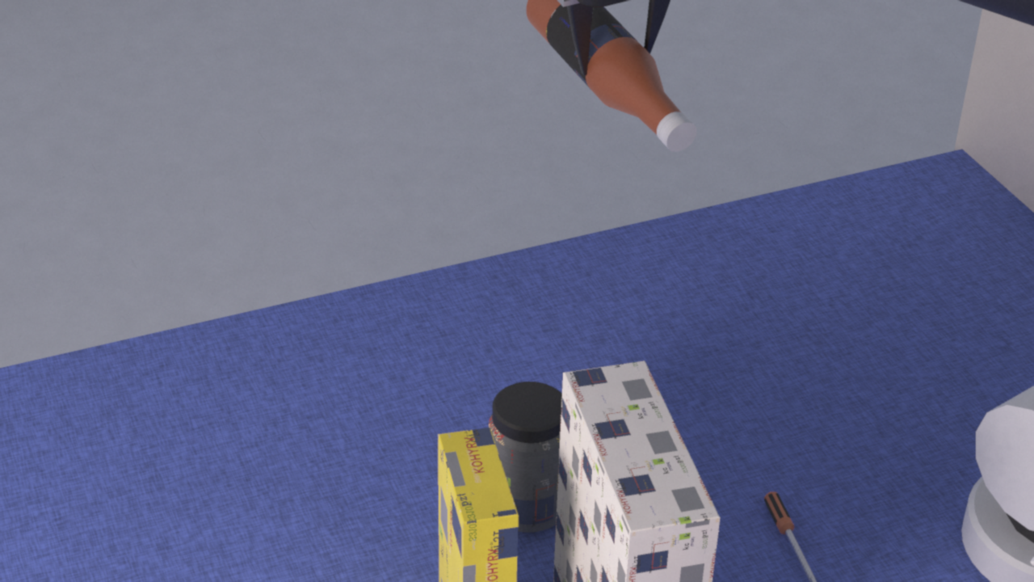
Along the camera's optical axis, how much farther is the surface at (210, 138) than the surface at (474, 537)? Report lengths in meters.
2.22 m
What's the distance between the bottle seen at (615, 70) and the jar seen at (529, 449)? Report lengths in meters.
0.41 m
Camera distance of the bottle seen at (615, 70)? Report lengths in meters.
1.56 m
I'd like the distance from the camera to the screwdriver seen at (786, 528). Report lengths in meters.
1.36 m
